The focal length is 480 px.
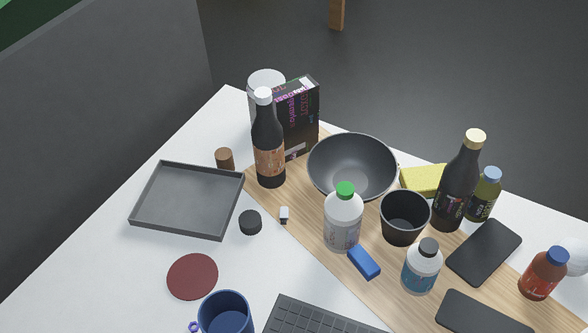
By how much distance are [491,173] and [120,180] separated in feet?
2.518

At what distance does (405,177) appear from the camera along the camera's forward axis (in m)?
0.938

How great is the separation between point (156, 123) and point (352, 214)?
54.8cm

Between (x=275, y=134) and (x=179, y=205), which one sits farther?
(x=179, y=205)

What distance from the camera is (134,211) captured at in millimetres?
922

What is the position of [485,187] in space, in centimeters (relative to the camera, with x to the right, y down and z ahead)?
(33.6, 3.7, 83.8)

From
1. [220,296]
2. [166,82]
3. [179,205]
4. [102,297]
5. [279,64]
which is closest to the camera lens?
[220,296]

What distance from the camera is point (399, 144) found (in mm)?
1993

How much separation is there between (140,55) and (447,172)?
0.641 meters

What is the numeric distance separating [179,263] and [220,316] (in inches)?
5.14

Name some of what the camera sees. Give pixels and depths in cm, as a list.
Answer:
- ball (577, 256): 78.4 cm
- bottle (457, 184): 78.5 cm

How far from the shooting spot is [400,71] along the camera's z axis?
7.563 feet

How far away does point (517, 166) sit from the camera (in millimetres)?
1900

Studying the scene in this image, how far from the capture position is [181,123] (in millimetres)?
1181

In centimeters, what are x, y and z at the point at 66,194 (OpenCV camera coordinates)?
(-44.8, 5.5, 93.6)

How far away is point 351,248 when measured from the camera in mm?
849

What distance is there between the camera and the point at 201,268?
2.805 feet

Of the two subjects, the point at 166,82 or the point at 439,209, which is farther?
the point at 166,82
